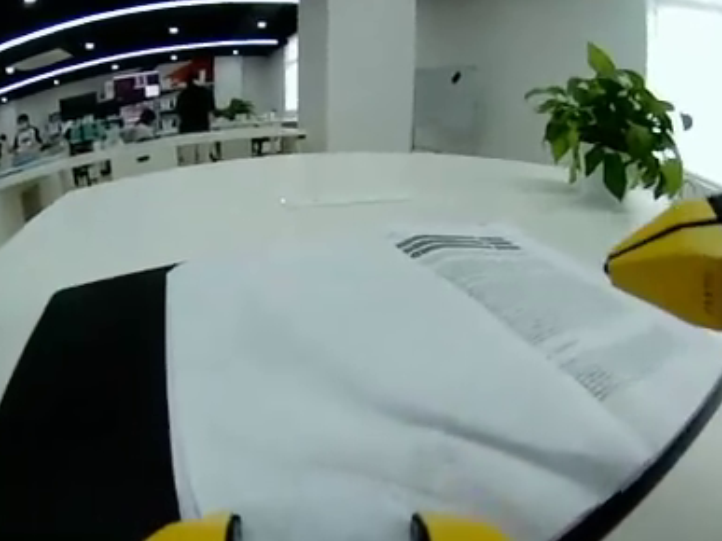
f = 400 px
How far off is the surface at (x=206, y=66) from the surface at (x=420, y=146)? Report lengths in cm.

I'd say 453.7 centimetres.

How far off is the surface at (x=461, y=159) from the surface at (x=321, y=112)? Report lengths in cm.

I'd say 188.9 centimetres.

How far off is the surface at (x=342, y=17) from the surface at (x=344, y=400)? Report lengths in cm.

I'd say 296.2 centimetres.

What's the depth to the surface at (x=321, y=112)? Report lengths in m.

I'd say 2.740 metres.

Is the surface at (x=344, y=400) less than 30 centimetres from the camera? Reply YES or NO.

YES

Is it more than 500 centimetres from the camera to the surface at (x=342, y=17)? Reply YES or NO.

NO

